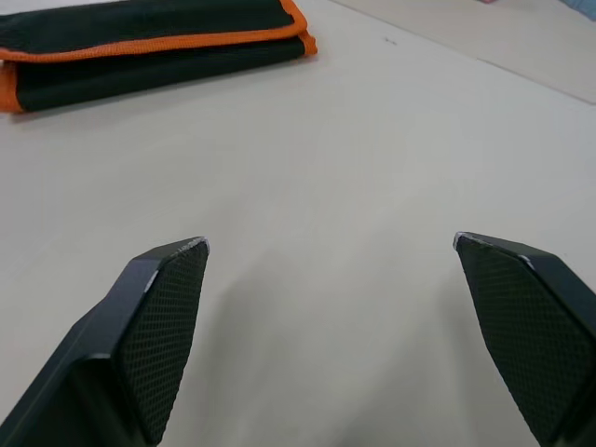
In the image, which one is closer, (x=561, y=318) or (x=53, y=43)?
(x=561, y=318)

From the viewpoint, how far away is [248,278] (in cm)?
11.6

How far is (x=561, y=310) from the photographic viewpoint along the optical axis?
61mm

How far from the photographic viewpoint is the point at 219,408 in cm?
9.2

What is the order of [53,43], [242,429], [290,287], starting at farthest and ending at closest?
[53,43] → [290,287] → [242,429]

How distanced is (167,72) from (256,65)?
4.9 centimetres

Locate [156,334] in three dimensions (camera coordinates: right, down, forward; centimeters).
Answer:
(-2.6, 2.1, 6.6)

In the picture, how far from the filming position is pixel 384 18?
0.240 m

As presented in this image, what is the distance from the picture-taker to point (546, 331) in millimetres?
65

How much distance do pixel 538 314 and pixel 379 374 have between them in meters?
0.048

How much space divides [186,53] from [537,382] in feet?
0.676

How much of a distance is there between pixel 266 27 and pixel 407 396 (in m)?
0.204

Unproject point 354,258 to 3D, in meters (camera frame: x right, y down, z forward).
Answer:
(0.019, 0.012, 0.122)

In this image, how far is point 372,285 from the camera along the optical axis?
0.381ft

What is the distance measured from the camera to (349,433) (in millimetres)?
91

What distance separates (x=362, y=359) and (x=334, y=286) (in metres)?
0.024

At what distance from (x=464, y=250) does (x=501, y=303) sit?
0.021 m

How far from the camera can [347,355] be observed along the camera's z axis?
4.07 inches

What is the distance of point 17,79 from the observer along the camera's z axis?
175 mm

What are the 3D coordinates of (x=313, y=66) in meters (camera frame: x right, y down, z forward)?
(0.009, -0.089, 0.209)

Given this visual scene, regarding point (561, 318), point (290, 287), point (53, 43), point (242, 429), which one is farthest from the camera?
point (53, 43)

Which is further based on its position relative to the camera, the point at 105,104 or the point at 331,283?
the point at 105,104
